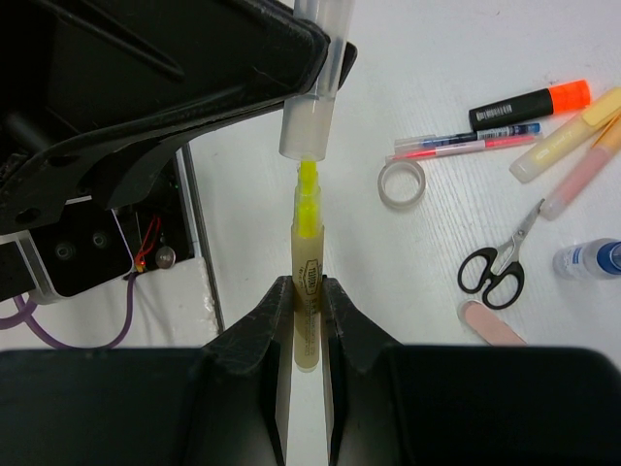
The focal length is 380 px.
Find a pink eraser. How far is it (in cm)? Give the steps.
Pixel: (494, 323)
Endpoints: (482, 338), (498, 318)
Size in the image = √((498 − 482)² + (338 − 318)²) = 26 px
True size ≈ 2.2 cm
Depth = focal length × true size / size in the image = 380 × 2.2 / 26 = 32.2 cm
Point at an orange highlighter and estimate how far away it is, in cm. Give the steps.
Pixel: (533, 103)
Endpoints: (527, 93), (533, 120)
Size in the image = √((533 − 527)² + (120 − 93)²) = 28 px
True size ≈ 2.7 cm
Depth = focal length × true size / size in the image = 380 × 2.7 / 28 = 36.6 cm
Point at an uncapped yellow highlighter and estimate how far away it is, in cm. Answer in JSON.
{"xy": [309, 248], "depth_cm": 12.3}
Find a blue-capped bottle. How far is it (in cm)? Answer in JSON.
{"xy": [587, 258], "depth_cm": 28.5}
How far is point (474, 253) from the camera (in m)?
0.38
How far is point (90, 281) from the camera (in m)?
0.18
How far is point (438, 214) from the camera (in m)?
0.40
